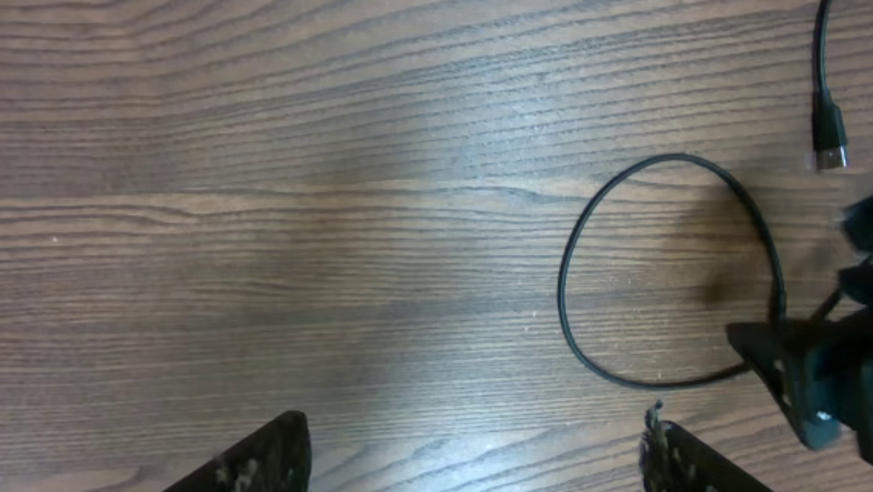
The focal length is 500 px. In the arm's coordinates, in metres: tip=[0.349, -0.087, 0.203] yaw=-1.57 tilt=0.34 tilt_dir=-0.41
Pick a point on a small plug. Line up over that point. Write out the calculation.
Small plug: pixel (827, 116)
Going straight down, the gripper lands at: (434, 270)
Gap right in the image ≈ 0.250 m
Gap up in the image ≈ 0.097 m
Image right, in the arm's axes = (cos(yaw), sin(yaw)) = (cos(-1.57), sin(-1.57)) = (0.001, -1.000)
Image up, in the arm's axes = (-sin(yaw), cos(yaw)) = (1.000, 0.001)
Move = gap right · image right + gap up · image up = 0.250 · (0.001, -1.000) + 0.097 · (1.000, 0.001) = (0.097, -0.250) m
New position = tip + move = (0.349, -0.087) + (0.097, -0.250) = (0.446, -0.337) m
Length of the move = √(0.097² + (-0.250)²) = 0.268 m
Lined up already (within 0.02 m)? 0.268 ≥ 0.02, so no
